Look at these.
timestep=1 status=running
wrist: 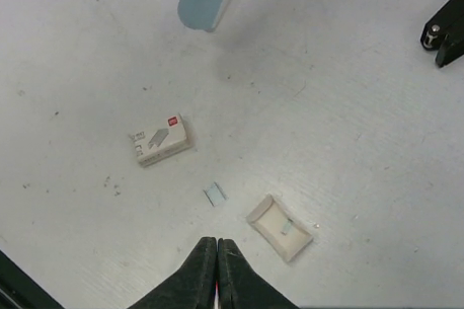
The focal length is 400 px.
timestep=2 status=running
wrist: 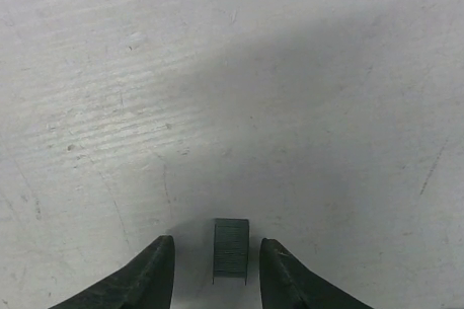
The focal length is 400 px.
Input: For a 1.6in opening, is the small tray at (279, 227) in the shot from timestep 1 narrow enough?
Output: Yes.
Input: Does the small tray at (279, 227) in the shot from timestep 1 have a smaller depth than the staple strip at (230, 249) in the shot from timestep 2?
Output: No.
